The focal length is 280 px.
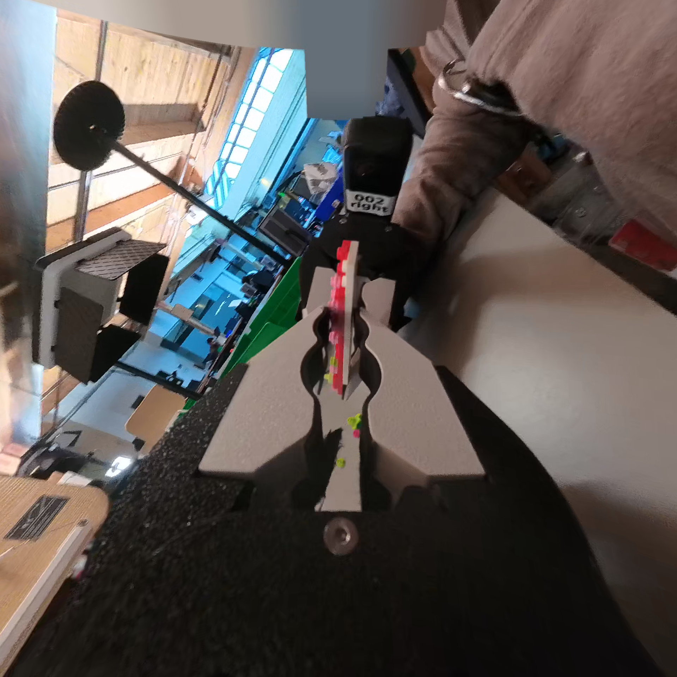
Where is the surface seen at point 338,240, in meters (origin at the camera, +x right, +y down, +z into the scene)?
(0.000, -0.083, 0.241)

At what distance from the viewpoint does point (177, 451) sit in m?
0.07

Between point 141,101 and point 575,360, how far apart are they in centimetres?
576.9

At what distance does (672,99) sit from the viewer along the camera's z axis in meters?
0.07

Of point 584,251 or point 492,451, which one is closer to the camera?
point 492,451

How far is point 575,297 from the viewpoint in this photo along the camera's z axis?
159mm

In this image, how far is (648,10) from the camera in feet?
0.23

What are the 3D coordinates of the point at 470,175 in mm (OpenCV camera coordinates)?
(147, -182, 316)

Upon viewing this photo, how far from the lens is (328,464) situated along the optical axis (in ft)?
0.90

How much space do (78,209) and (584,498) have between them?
4832mm

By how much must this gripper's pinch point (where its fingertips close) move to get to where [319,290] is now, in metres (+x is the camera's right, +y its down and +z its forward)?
(-0.015, -0.023, 0.072)

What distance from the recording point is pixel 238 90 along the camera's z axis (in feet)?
16.36

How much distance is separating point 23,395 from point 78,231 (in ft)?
7.34

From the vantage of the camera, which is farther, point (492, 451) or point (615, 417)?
point (615, 417)

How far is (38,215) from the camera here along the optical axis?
2028 mm

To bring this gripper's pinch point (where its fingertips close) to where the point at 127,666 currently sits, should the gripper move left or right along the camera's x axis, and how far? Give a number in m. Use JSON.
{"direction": "left", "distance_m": 0.028}

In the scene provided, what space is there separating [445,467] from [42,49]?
8.416 ft

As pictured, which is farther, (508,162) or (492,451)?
(508,162)

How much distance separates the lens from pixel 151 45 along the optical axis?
352.5cm

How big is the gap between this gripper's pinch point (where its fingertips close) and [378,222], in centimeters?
13.6

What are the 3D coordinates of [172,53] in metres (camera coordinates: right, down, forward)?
(-2.304, -3.959, 3.944)

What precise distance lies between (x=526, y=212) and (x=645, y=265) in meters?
0.10

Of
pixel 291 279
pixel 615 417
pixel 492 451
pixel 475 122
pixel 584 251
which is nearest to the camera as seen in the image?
pixel 492 451

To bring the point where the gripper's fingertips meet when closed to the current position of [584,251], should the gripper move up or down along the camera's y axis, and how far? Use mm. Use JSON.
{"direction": "up", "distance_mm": 38}

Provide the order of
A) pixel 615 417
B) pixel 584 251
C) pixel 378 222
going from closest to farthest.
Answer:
pixel 615 417
pixel 584 251
pixel 378 222

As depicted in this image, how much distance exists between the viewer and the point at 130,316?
0.74 metres

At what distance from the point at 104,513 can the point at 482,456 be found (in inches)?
24.88
